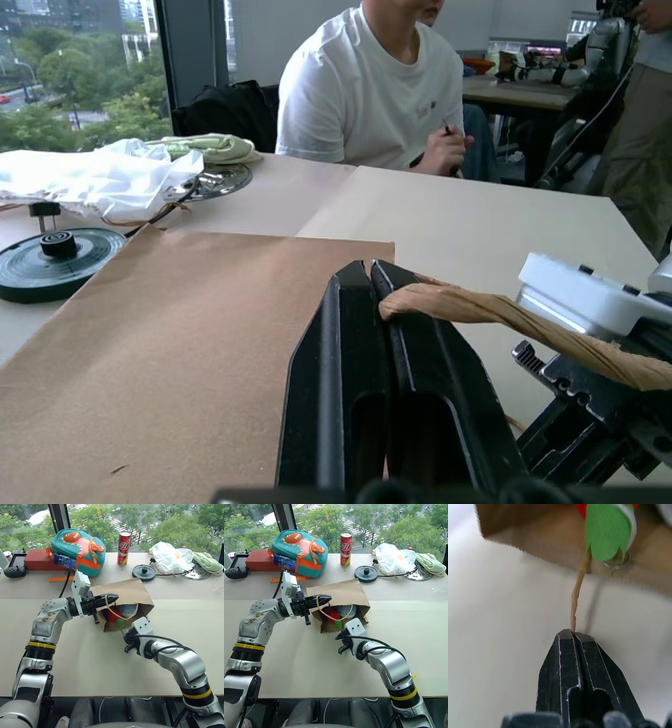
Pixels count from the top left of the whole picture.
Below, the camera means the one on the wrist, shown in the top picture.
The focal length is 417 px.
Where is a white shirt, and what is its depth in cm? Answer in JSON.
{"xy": [369, 84], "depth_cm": 80.5}
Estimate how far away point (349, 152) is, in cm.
86.9
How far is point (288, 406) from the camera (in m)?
0.060
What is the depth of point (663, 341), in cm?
12.0
